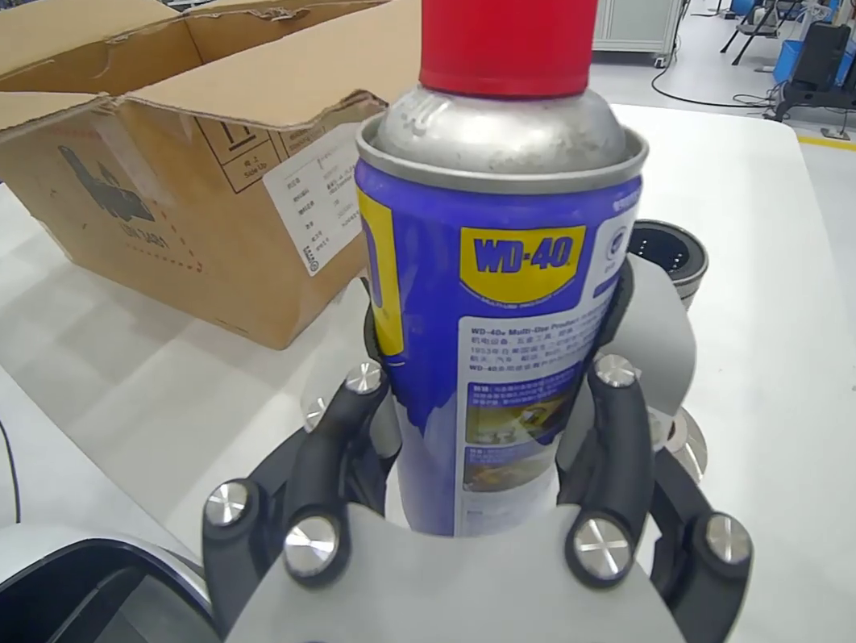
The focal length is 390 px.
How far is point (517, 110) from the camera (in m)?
0.067
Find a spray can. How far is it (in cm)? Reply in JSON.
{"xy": [500, 185], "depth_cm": 6.3}
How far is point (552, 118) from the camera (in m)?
0.067
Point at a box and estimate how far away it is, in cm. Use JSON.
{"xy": [184, 156], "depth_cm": 16.7}
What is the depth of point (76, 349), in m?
0.266
